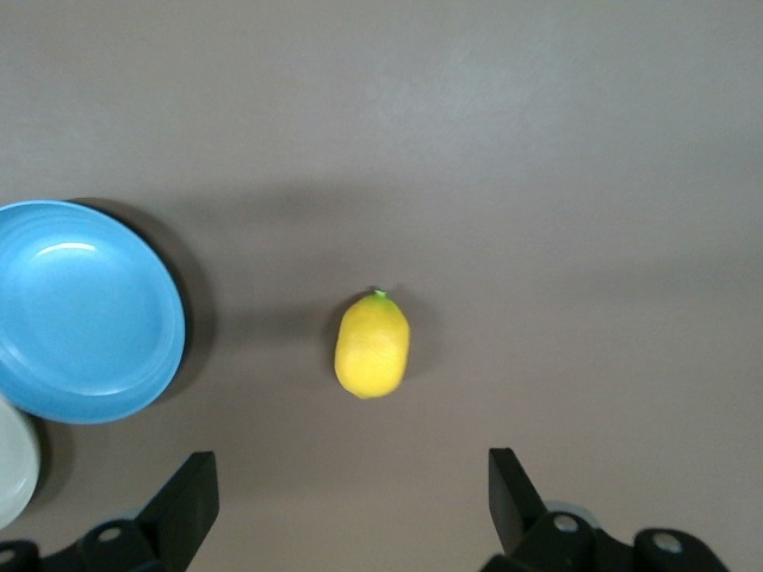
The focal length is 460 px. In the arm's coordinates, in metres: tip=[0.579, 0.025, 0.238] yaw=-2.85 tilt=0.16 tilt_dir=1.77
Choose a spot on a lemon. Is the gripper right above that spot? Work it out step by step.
Lemon: at (374, 333)
Going straight down, the gripper lands at: (372, 280)
Error right in the image ≈ 0.002 m
Error up in the image ≈ -0.027 m
Image right, in the arm's axes = (cos(yaw), sin(yaw)) = (cos(-2.85), sin(-2.85)) = (-0.958, -0.287)
Image up, in the arm's axes = (-sin(yaw), cos(yaw)) = (0.287, -0.958)
Move = error right · image right + error up · image up = 0.002 · (-0.958, -0.287) + (-0.027) · (0.287, -0.958) = (-0.010, 0.025) m
New position = tip + move = (0.579, 0.025) + (-0.010, 0.025) = (0.569, 0.050) m
Length of the move = √((-0.010)² + 0.025²) = 0.027 m
Lined up (within 0.02 m)? 0.027 ≥ 0.02, so no
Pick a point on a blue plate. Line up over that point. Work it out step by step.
Blue plate: at (93, 322)
Going straight down, the gripper lands at: (372, 280)
Error right in the image ≈ -0.246 m
Error up in the image ≈ -0.033 m
Image right, in the arm's axes = (cos(yaw), sin(yaw)) = (cos(-2.85), sin(-2.85)) = (-0.958, -0.287)
Image up, in the arm's axes = (-sin(yaw), cos(yaw)) = (0.287, -0.958)
Move = error right · image right + error up · image up = -0.246 · (-0.958, -0.287) + (-0.033) · (0.287, -0.958) = (0.226, 0.102) m
New position = tip + move = (0.579, 0.025) + (0.226, 0.102) = (0.805, 0.127) m
Length of the move = √(0.226² + 0.102²) = 0.248 m
Lined up before the move (within 0.02 m)? 0.248 ≥ 0.02, so no
